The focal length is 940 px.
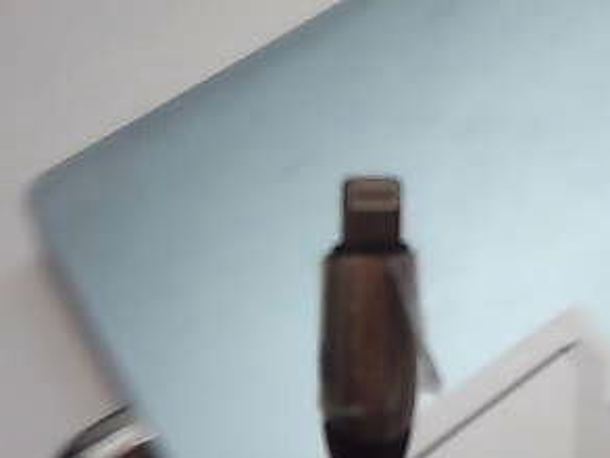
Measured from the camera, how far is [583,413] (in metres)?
0.208

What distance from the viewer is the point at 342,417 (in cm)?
9.3

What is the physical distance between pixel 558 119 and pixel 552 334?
6.7 cm

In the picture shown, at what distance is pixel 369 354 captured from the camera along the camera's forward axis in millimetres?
92

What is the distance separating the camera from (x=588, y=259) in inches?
9.03

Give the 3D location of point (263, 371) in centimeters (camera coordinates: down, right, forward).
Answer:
(3.5, -1.0, 23.4)

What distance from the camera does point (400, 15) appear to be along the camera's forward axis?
29.1cm

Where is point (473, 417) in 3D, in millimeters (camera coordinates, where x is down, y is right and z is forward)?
(43, 38, 214)

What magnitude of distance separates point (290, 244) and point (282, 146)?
0.034 m

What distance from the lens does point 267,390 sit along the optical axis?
0.758 ft

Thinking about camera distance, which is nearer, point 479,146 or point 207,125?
point 479,146

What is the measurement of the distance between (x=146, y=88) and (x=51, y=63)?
4.0cm

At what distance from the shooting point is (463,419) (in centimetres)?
21.4

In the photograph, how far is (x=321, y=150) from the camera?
0.269 metres

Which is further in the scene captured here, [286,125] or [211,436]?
[286,125]

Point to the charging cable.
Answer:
(365,342)

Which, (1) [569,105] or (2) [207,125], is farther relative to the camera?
(2) [207,125]

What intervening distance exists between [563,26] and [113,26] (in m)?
0.163
